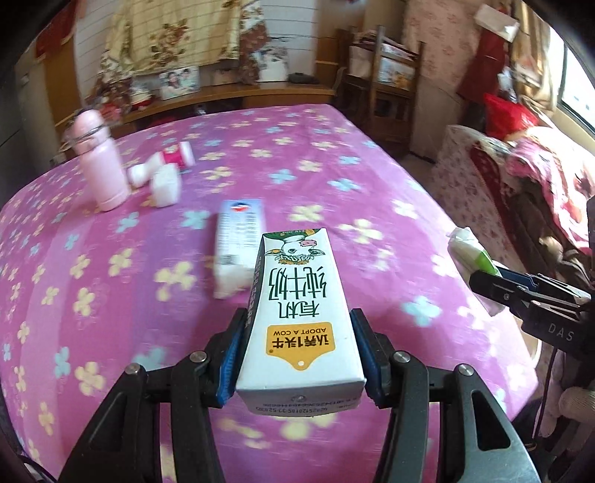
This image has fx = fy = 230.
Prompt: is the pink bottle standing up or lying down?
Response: the pink bottle is standing upright on the table.

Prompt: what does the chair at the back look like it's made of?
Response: wood

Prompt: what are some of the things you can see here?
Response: milk carton, pink bottle, small boxes, tablecloth, wooden chair

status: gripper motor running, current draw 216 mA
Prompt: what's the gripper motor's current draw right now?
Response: the gripper motor is drawing 216 mA.

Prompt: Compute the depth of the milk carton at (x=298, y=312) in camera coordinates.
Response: About 0.094 m

